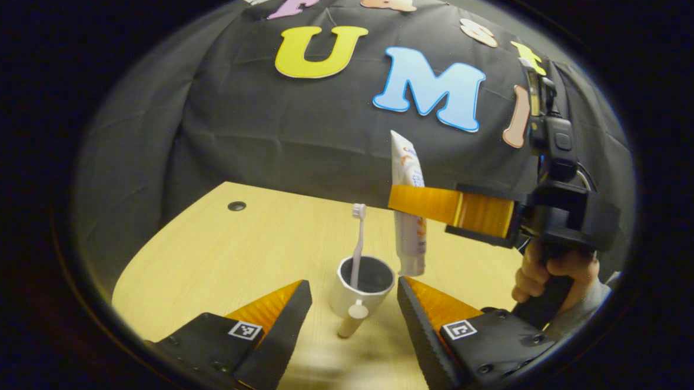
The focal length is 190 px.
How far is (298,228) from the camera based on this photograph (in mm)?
473

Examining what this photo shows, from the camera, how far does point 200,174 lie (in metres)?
0.67

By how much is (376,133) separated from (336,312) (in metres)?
0.57

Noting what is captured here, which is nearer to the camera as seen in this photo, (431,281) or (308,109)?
(431,281)

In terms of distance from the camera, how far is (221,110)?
1.800 feet

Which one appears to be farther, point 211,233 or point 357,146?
point 357,146

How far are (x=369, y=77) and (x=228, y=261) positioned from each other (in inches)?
28.12

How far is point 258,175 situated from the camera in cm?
66.7

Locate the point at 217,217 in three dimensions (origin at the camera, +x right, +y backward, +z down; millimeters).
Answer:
(-353, -421, 66)

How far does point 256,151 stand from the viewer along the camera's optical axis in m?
0.63

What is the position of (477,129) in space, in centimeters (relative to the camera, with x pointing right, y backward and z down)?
(46.0, -51.7, -27.5)

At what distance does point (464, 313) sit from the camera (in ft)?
0.24

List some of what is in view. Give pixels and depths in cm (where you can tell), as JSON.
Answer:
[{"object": "cup", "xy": [362, 287]}, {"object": "toothpaste", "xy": [411, 242], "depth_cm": 17.9}, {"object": "wooden desktop", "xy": [222, 257], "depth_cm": 30.5}, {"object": "toothbrush", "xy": [357, 246]}]

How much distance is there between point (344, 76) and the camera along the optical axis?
523 mm

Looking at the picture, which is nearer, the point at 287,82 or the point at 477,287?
the point at 477,287

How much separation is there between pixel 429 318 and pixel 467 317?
2.3cm

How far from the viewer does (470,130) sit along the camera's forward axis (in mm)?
530

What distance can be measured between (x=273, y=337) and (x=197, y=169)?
0.91 metres
